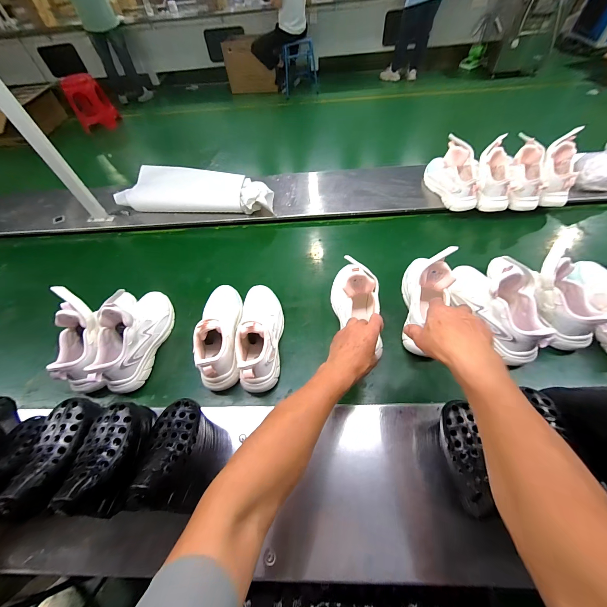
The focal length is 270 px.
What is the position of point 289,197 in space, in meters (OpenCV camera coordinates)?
(-0.045, -0.352, 0.889)

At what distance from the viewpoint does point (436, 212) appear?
815mm

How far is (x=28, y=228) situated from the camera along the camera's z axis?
33.83 inches

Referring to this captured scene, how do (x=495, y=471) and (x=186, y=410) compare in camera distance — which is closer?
(x=495, y=471)

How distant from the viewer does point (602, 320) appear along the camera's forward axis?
48.7cm

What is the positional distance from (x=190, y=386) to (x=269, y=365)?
193mm

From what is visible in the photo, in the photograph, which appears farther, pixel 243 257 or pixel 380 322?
pixel 243 257

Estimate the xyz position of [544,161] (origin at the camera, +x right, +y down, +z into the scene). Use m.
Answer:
(0.675, -0.397, 0.747)

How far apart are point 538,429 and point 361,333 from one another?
245 mm

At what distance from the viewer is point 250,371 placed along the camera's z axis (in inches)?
18.60

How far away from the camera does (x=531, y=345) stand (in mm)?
496

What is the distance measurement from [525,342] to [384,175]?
686 mm

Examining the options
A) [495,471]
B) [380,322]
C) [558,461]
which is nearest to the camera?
[558,461]

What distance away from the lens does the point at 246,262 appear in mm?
789

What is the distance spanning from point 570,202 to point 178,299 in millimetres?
1221

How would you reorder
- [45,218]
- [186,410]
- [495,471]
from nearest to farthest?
1. [495,471]
2. [186,410]
3. [45,218]

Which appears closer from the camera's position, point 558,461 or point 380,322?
point 558,461

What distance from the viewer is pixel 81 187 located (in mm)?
754

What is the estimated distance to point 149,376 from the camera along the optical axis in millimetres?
594

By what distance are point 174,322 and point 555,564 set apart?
2.334 feet

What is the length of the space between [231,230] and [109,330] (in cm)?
44.7

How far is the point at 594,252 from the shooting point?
0.770 metres

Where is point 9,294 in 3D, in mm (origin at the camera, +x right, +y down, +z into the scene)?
(-885, -27, 802)
